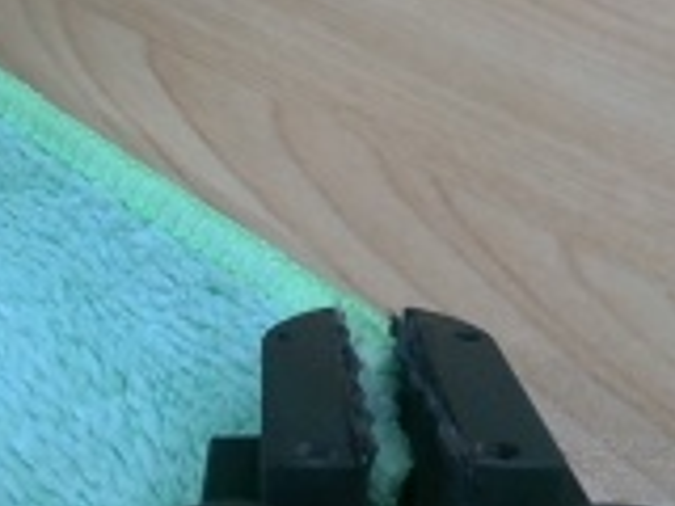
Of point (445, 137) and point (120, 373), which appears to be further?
point (445, 137)

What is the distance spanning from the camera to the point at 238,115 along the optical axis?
0.15 meters

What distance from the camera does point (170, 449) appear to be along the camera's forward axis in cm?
9.9

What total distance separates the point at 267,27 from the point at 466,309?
0.07m

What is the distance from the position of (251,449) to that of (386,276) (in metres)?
0.05

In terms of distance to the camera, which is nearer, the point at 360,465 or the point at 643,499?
the point at 360,465

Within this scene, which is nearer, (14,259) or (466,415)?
(466,415)

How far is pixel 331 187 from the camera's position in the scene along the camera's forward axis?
5.62 inches

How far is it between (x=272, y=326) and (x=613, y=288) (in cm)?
5.5

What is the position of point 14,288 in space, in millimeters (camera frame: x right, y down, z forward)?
(-42, 5, 117)

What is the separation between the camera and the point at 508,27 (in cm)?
15.9

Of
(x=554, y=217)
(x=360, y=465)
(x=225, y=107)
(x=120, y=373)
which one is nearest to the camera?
(x=360, y=465)

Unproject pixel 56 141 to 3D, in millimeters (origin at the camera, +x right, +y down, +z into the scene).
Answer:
(-40, -16, 131)

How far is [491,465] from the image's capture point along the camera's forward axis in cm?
7.3

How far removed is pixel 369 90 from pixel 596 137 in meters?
0.04

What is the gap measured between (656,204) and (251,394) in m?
0.07

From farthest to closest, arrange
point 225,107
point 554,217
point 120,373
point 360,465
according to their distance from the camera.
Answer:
point 225,107, point 554,217, point 120,373, point 360,465

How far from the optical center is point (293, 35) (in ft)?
0.54

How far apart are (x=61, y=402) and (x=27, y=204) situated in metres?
0.03

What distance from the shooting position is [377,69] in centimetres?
15.6

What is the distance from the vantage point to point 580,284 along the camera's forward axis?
0.421 ft

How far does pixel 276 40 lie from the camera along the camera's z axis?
164 millimetres

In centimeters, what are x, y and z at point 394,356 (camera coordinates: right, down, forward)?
(0.6, 1.1, 10.0)
